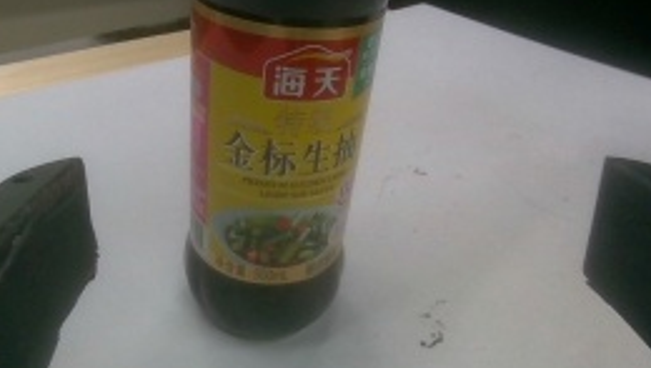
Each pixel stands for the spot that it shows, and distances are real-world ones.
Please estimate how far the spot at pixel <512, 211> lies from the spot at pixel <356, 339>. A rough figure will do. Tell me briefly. Around 141 mm, point to point.
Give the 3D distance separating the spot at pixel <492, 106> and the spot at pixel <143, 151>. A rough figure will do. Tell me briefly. Roughly 275 mm in a straight line.
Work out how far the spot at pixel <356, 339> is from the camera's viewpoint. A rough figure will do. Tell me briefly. Roughly 231 mm from the viewpoint.
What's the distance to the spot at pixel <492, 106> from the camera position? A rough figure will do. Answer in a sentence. The camera is 443 mm from the spot at pixel <492, 106>.
